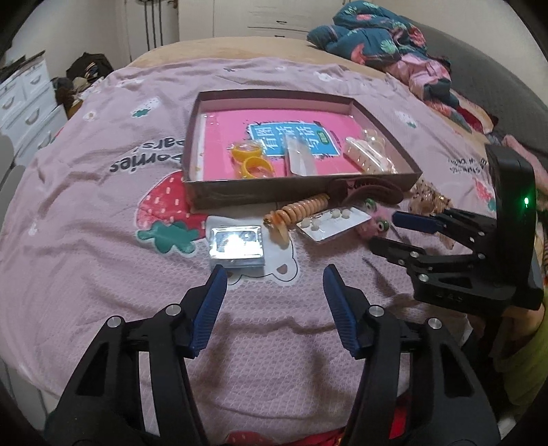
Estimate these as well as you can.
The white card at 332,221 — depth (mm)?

around 189 millimeters

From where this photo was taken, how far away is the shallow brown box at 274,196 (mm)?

around 209 millimeters

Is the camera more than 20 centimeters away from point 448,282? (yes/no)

no

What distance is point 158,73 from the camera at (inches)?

around 17.3 inches

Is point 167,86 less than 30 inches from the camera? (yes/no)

yes

